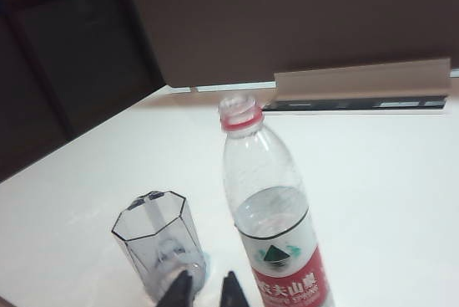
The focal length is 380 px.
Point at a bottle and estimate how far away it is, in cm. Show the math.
Position in the image: (267, 202)
Edge pixels: (237, 227), (308, 207)
Apparent size = sqrt((308 - 237)**2 + (227 - 207)**2) = 74 px
Real size ~ 5.7 cm
Distance from the camera = focal length * real size / apparent size = 380 * 5.7 / 74 = 29.3 cm
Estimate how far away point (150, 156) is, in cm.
78.5
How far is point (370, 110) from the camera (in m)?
0.690
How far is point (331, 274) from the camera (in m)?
0.394
